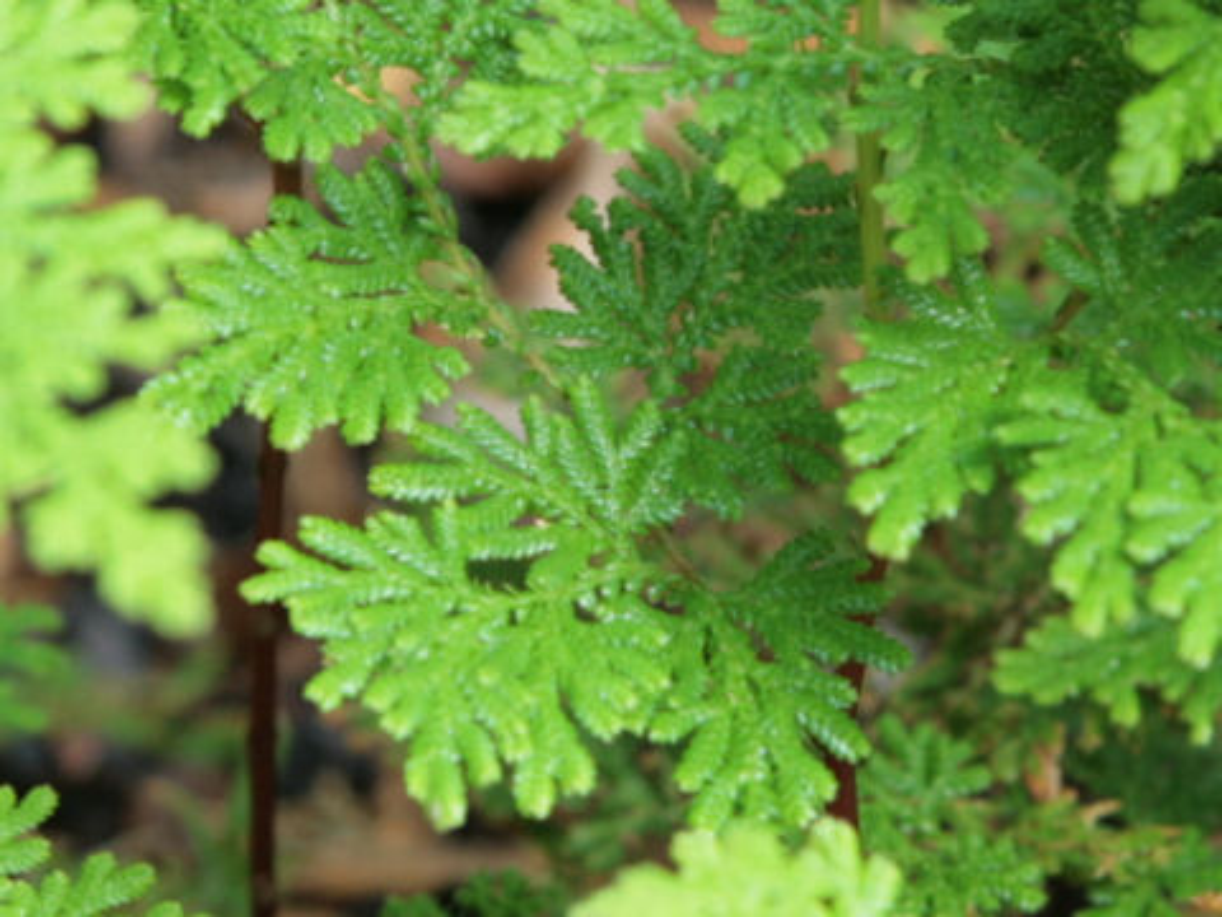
Q1. Find the depth of the reddish brown stem at column 841, row 765. In centimetres, please. Leave out the unit.
A1. 26.2

